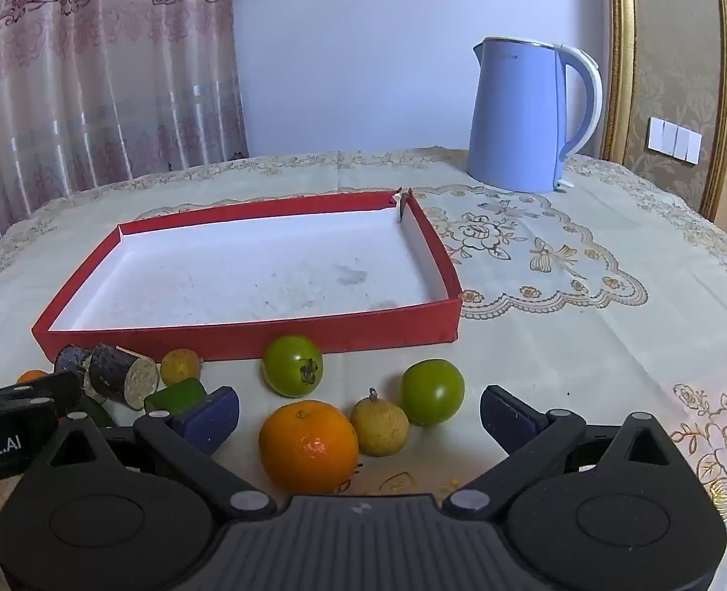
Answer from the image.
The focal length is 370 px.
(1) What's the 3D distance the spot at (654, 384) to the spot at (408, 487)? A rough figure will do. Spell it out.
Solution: One hundred eighty-two millimetres.
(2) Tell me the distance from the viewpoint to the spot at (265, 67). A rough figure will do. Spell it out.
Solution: One thousand one hundred twenty millimetres.
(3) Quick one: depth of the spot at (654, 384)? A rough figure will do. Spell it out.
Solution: One hundred ninety-two millimetres.
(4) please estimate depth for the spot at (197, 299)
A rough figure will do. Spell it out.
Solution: Two hundred eighty-four millimetres.
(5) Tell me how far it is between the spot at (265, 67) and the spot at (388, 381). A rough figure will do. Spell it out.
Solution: One thousand two hundred ninety-nine millimetres.
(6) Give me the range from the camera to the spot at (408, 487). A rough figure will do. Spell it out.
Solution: One hundred fifty-four millimetres.
